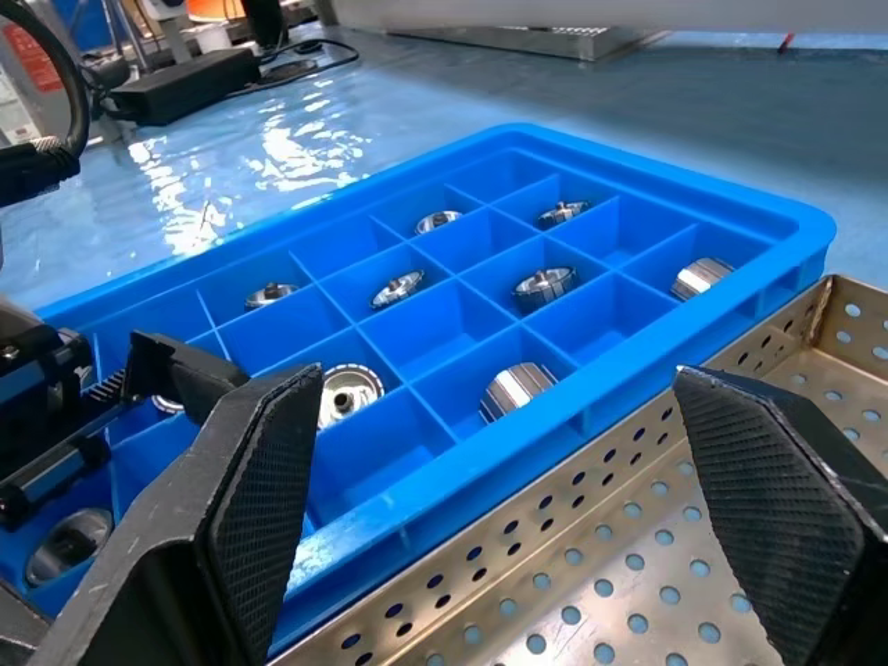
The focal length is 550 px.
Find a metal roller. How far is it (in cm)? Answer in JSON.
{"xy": [522, 382], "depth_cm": 20.7}
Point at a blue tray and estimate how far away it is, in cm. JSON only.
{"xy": [380, 498], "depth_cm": 15.3}
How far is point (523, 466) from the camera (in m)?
0.167
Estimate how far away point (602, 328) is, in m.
0.248
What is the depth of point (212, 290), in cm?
29.8
